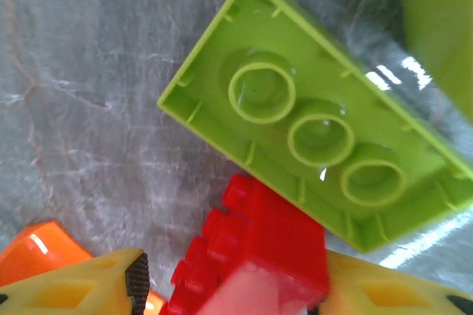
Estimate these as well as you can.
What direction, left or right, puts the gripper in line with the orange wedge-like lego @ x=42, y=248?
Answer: Left.
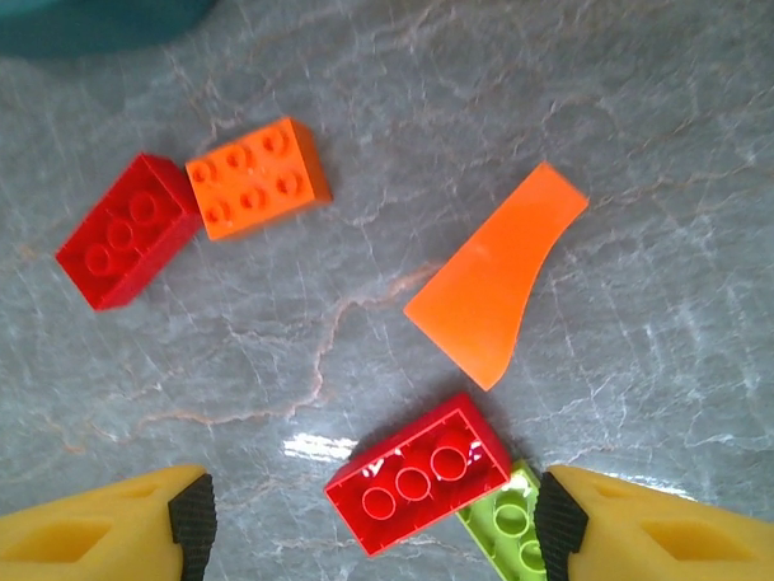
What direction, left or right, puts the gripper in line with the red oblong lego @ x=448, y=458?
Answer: Right.
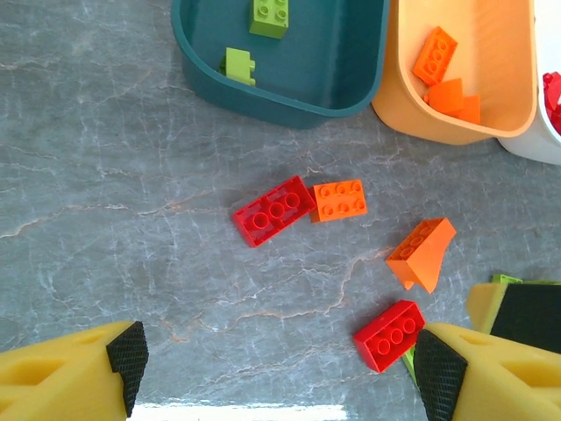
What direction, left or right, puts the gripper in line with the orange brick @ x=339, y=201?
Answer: Right.
